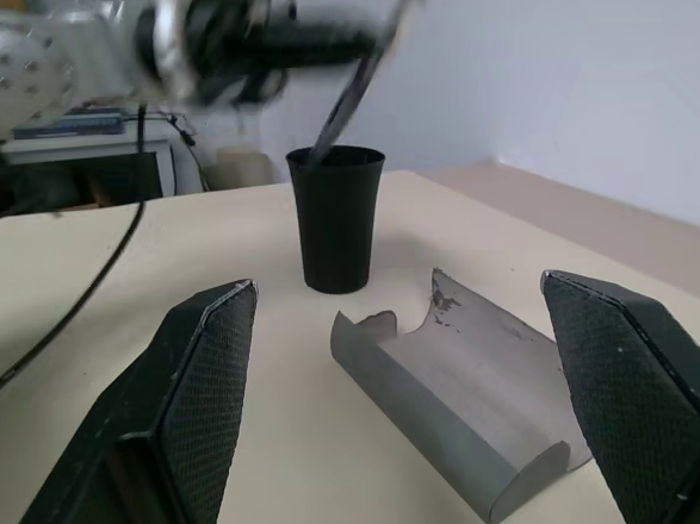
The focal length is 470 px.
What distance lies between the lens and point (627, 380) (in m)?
0.070

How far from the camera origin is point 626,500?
0.229ft

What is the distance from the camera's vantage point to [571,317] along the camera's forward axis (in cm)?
8.8

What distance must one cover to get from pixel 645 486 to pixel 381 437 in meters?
0.213

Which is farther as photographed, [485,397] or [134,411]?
[485,397]

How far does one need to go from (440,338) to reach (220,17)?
0.254 metres

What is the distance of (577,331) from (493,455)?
0.159 meters

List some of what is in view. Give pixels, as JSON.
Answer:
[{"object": "black cup", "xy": [335, 219]}]

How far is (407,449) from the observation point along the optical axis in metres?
0.257

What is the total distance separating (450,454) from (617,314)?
7.38 inches

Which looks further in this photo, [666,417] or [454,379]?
[454,379]

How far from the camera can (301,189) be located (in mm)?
376

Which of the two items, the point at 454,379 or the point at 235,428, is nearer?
the point at 235,428

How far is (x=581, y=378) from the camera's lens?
0.273 feet

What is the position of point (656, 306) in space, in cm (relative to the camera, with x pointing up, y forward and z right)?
(-0.7, 7.3, 4.8)

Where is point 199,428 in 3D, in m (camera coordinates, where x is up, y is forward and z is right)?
(-0.024, 0.067, -0.022)

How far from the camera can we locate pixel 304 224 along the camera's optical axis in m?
0.395

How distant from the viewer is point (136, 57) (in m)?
0.257
